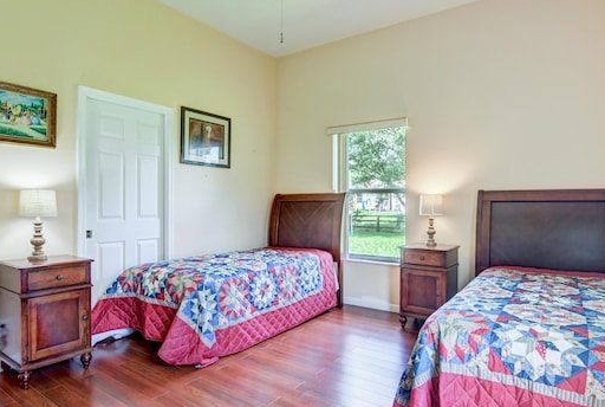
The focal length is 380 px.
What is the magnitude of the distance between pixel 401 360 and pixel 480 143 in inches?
85.3

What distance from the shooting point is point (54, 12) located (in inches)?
117

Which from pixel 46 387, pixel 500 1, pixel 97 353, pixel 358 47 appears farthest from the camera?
pixel 358 47

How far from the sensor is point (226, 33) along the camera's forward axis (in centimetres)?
442

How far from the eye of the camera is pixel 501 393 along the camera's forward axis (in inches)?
65.8

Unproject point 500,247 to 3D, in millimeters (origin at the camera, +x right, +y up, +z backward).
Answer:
(1816, -405, -3503)

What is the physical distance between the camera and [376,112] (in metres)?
4.33

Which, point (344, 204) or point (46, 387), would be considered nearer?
point (46, 387)

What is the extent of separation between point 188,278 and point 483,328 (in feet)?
6.79

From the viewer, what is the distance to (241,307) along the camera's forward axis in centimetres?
309

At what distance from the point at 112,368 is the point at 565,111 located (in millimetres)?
4175

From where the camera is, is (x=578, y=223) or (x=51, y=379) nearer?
(x=51, y=379)

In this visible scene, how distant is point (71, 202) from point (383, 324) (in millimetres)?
2981

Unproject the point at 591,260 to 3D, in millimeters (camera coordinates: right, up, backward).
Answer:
(2355, -466, -3110)

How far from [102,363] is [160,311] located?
52cm

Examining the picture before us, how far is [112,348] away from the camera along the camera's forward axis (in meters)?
3.15

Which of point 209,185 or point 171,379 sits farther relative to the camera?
point 209,185

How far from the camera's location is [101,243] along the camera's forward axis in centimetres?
331

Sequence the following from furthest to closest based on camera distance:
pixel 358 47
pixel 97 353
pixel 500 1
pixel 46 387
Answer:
pixel 358 47, pixel 500 1, pixel 97 353, pixel 46 387

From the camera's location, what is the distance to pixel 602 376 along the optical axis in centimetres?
150

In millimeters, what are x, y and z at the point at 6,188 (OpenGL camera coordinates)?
(-2104, 106, -2735)

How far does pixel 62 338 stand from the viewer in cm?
264

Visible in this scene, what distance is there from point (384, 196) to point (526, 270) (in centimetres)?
163
